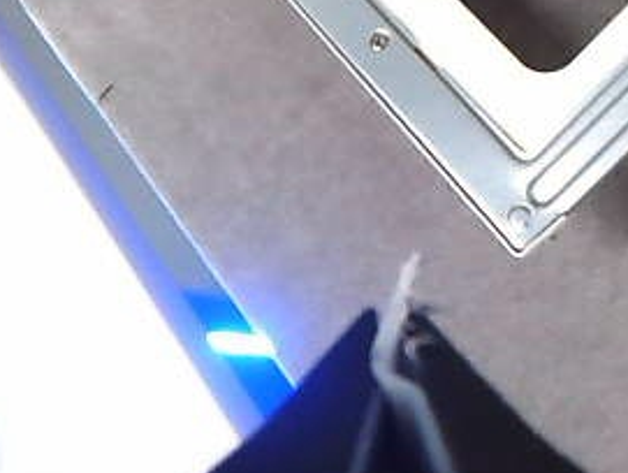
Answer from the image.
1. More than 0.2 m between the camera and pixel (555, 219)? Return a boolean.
true
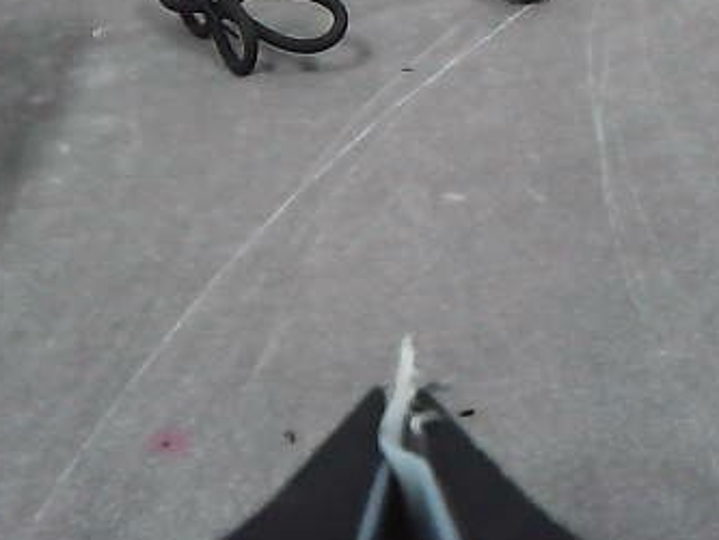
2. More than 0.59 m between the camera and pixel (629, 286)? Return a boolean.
false
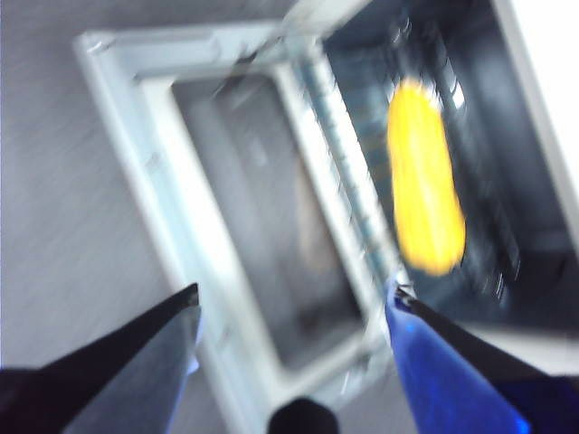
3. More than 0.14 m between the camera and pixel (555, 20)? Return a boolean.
true
